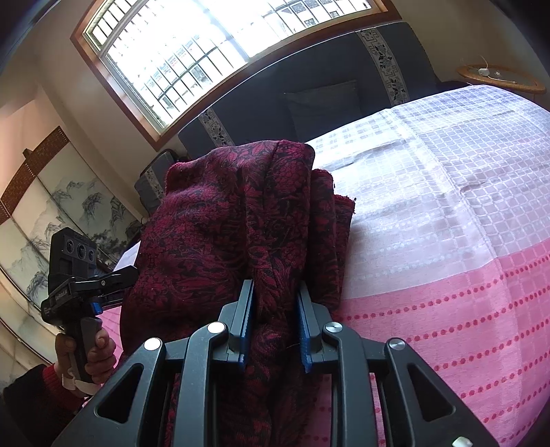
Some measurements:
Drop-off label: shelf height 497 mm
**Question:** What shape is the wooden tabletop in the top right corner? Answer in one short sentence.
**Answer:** The wooden tabletop is round.

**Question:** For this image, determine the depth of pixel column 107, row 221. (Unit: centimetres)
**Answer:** roughly 160.1 centimetres

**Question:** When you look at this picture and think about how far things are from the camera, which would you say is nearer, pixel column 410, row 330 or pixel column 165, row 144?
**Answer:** pixel column 410, row 330

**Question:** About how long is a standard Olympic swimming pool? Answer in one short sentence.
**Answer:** A standard Olympic swimming pool is 50 metres long.

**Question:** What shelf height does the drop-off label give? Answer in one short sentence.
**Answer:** The label gives a shelf height of 497 mm.

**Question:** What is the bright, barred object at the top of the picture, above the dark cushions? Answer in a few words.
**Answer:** A window with bars

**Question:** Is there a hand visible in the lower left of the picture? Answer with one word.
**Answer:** Yes

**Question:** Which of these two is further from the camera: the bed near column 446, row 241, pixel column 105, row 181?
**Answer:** pixel column 105, row 181

